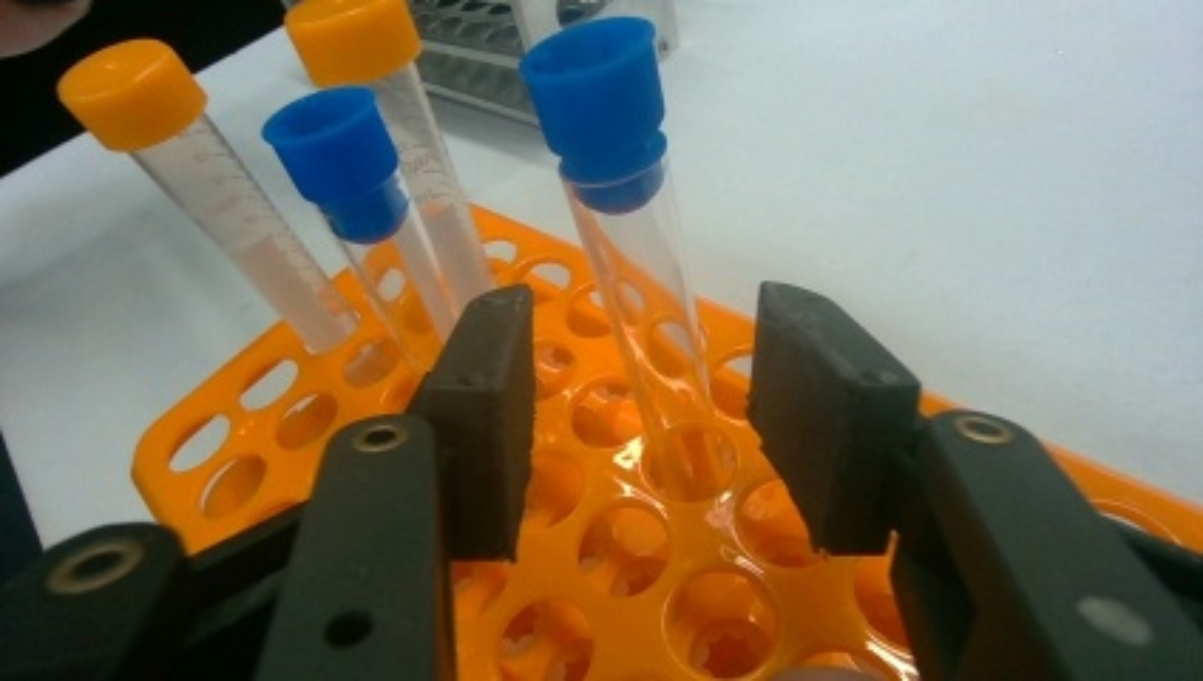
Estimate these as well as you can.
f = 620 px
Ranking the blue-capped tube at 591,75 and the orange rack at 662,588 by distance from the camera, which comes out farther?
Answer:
Given the blue-capped tube at 591,75 and the orange rack at 662,588, the farther one from the lens is the orange rack.
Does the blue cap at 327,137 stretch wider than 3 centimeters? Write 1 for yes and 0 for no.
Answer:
0
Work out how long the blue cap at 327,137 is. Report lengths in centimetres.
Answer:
Tip to tip, the blue cap at 327,137 measures about 2.2 centimeters.
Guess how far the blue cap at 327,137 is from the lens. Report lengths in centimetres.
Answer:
The blue cap at 327,137 sits 8.2 centimeters from the camera.
